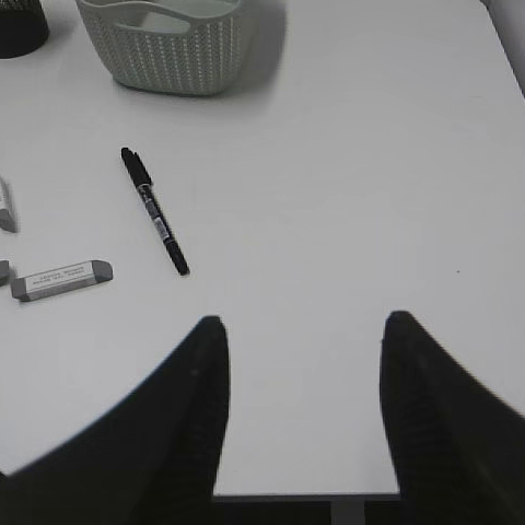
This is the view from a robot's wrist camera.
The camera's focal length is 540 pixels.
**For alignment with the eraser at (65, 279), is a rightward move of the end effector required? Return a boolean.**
False

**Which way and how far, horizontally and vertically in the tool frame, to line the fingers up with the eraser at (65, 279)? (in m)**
Shift 0.165 meters left and 0.106 meters down.

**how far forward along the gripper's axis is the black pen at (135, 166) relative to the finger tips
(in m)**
The black pen at (135, 166) is 0.336 meters ahead.

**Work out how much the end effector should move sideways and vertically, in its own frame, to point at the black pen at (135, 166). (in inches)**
Move 5.4 inches left and 2.2 inches down.

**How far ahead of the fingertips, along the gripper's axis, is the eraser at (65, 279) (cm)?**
Roughly 23.6 centimeters.

